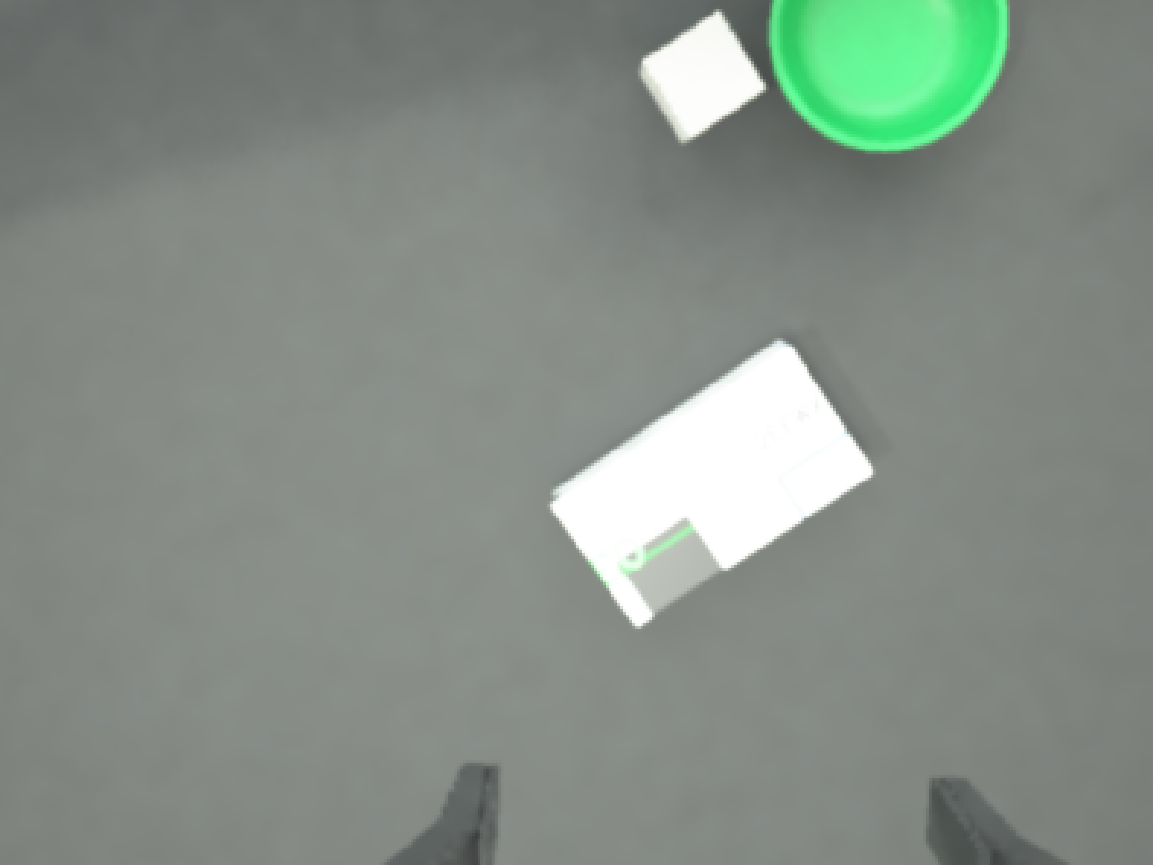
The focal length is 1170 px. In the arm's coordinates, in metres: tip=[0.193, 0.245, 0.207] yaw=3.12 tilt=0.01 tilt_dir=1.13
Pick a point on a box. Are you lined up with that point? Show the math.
Box: pixel (708, 482)
Where the gripper would land: (624, 433)
Gap right in the picture ≈ 0.031 m
Gap up in the picture ≈ -0.013 m
Picture right, in the arm's axes = (cos(yaw), sin(yaw)) = (cos(3.12), sin(3.12)) = (-1.000, 0.022)
Picture up, in the arm's axes = (-sin(yaw), cos(yaw)) = (-0.022, -1.000)
Move = gap right × picture right + gap up × picture up = 0.031 × (-1.000, 0.022) + (-0.013) × (-0.022, -1.000) = (-0.031, 0.014) m
Target = tip + move = (0.193, 0.245) + (-0.031, 0.014) = (0.162, 0.259) m
Length of the move = √((-0.031)² + 0.014²) = 0.034 m
Lined up (within 0.02 m)? 0.034 ≥ 0.02, so no
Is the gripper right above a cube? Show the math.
Cube: pixel (700, 77)
Where the gripper would land: (624, 433)
Gap right in the picture ≈ 0.019 m
Gap up in the picture ≈ 0.133 m
Picture right, in the arm's axes = (cos(yaw), sin(yaw)) = (cos(3.12), sin(3.12)) = (-1.000, 0.022)
Picture up, in the arm's axes = (-sin(yaw), cos(yaw)) = (-0.022, -1.000)
Move = gap right × picture right + gap up × picture up = 0.019 × (-1.000, 0.022) + 0.133 × (-0.022, -1.000) = (-0.022, -0.133) m
Target = tip + move = (0.193, 0.245) + (-0.022, -0.133) = (0.171, 0.112) m
Length of the move = √((-0.022)² + (-0.133)²) = 0.135 m
Lined up (within 0.02 m)? 0.135 ≥ 0.02, so no
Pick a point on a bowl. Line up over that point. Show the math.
Bowl: pixel (889, 27)
Where the gripper would land: (624, 433)
Gap right in the picture ≈ 0.091 m
Gap up in the picture ≈ 0.156 m
Picture right, in the arm's axes = (cos(yaw), sin(yaw)) = (cos(3.12), sin(3.12)) = (-1.000, 0.022)
Picture up, in the arm's axes = (-sin(yaw), cos(yaw)) = (-0.022, -1.000)
Move = gap right × picture right + gap up × picture up = 0.091 × (-1.000, 0.022) + 0.156 × (-0.022, -1.000) = (-0.094, -0.154) m
Target = tip + move = (0.193, 0.245) + (-0.094, -0.154) = (0.099, 0.091) m
Length of the move = √((-0.094)² + (-0.154)²) = 0.180 m
Lined up before the move (within 0.02 m)? 0.180 ≥ 0.02, so no
